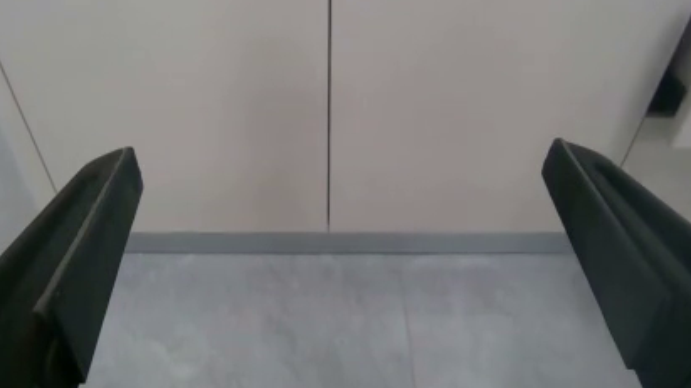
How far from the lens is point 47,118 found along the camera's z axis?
2.327 feet

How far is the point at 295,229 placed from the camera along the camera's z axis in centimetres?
88.6

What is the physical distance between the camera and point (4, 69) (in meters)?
0.657

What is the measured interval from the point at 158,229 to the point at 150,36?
34.4cm

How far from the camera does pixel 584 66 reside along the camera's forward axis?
695 mm

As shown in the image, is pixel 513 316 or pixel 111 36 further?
pixel 513 316

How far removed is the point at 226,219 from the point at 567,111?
520 millimetres

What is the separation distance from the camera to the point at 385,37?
65.6 cm

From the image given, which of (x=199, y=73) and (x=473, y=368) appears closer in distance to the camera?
(x=199, y=73)

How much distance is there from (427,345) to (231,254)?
1.265 feet

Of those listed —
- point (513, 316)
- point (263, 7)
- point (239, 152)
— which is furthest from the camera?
point (513, 316)

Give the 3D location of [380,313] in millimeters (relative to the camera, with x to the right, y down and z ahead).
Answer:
(57, 200, 925)

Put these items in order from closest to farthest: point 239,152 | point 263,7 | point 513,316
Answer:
point 263,7 → point 239,152 → point 513,316

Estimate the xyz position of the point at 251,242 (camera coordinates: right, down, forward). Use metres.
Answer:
(-0.173, 0.089, 0.985)

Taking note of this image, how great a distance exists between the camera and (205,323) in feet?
2.946

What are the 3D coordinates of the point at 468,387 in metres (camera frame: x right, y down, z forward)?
(0.181, 0.290, 0.835)

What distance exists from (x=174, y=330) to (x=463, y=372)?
46.7cm

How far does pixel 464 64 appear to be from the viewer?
2.251ft

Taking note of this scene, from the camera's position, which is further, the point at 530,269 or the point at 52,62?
the point at 530,269

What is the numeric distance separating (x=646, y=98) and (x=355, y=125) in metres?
0.377

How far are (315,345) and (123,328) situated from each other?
1.053 ft

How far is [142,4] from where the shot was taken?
0.611 meters

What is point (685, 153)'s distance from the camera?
0.804 meters
